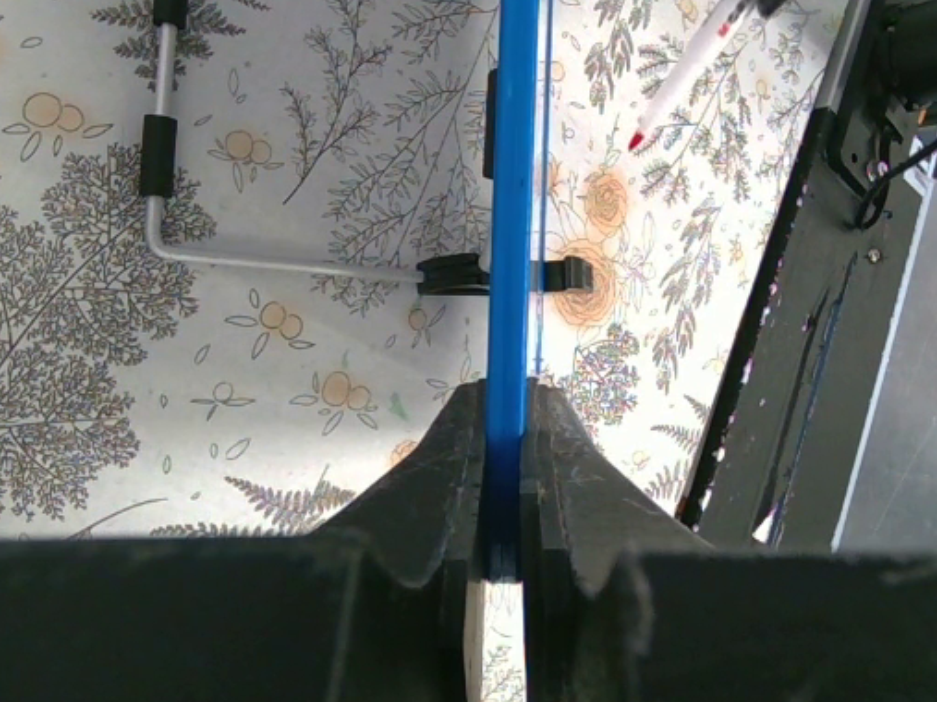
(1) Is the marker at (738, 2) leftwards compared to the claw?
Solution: No.
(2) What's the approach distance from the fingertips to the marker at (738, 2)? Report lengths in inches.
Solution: The marker at (738, 2): 5.6 in.
